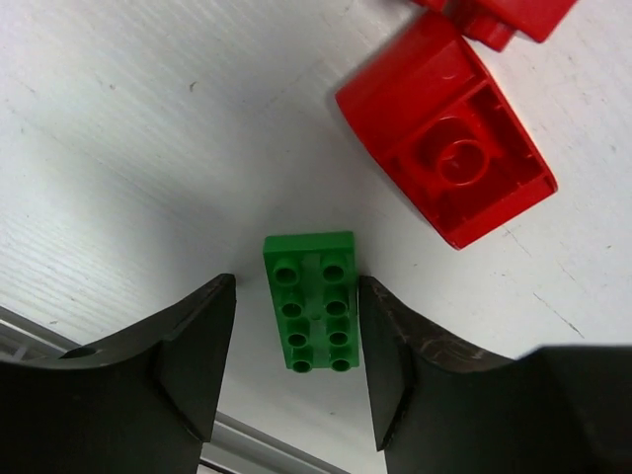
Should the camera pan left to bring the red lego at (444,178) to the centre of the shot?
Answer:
no
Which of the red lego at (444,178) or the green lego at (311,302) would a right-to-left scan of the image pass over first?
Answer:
the red lego
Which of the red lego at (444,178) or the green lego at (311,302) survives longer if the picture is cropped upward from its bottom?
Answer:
the red lego
